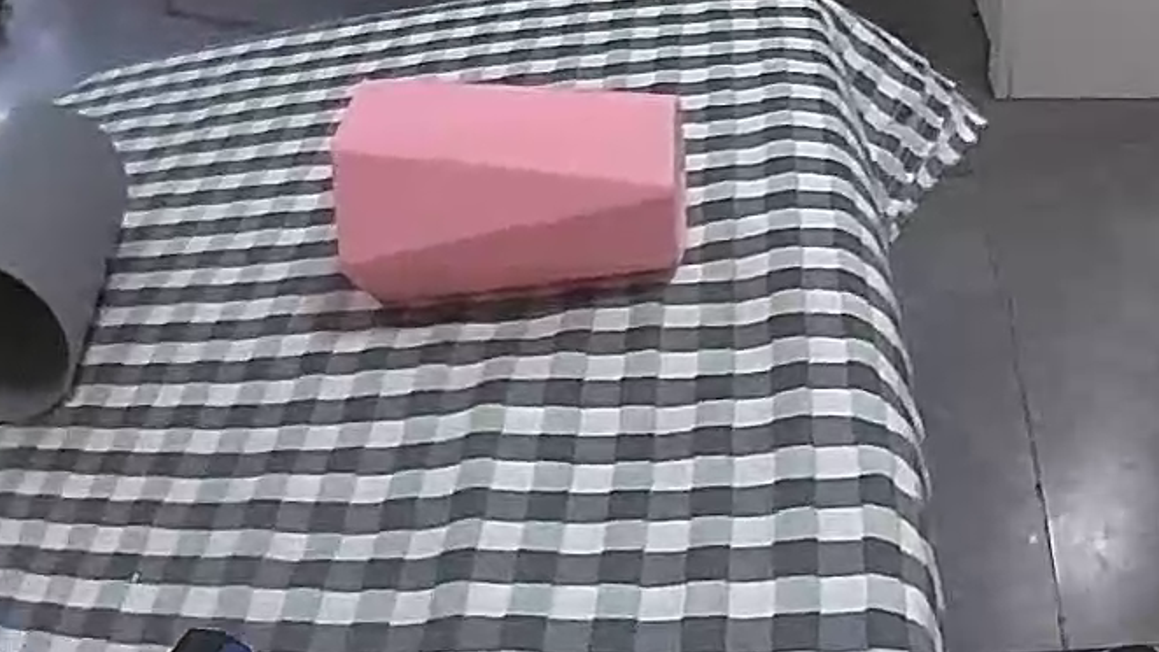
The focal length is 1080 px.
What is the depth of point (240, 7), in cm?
184.5
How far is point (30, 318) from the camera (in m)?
0.34
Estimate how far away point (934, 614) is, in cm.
23.9
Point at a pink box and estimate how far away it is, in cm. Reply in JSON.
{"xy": [464, 186], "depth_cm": 29.5}
